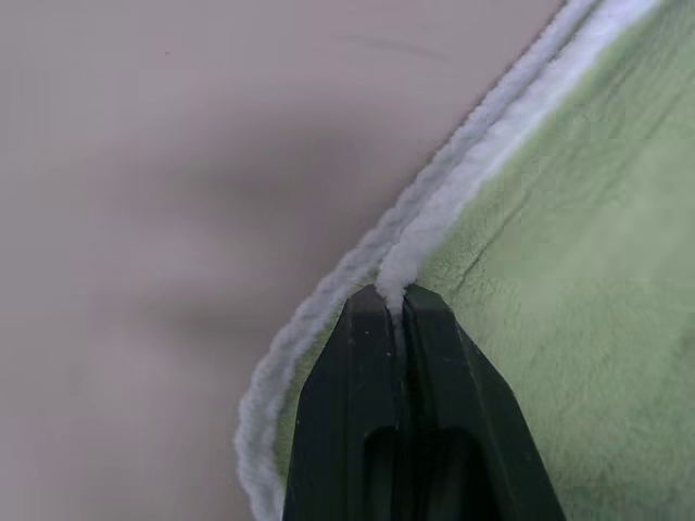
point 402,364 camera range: 7.5 centimetres
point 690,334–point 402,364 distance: 7.2 centimetres
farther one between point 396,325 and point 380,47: Point 380,47
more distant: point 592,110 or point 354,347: Point 592,110
